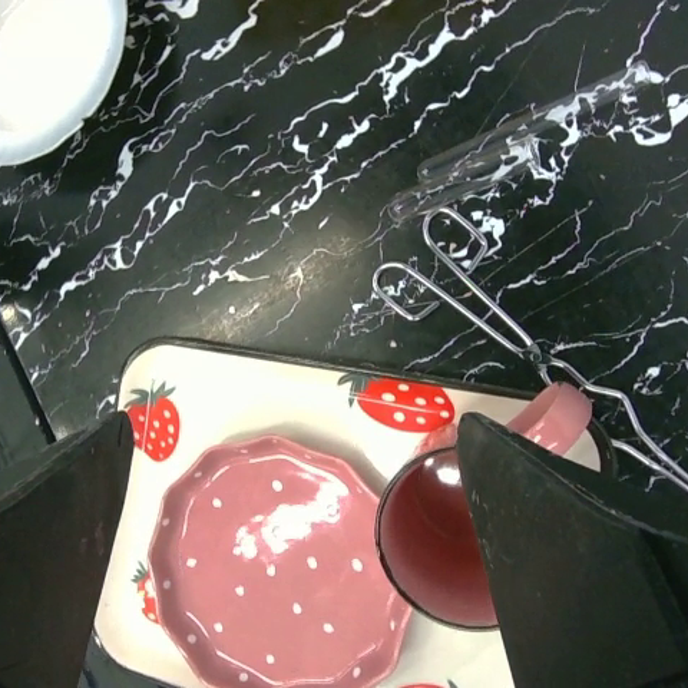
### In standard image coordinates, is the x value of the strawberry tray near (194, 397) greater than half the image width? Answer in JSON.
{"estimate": "no"}

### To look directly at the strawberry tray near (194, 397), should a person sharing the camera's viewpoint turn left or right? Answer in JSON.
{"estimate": "left"}

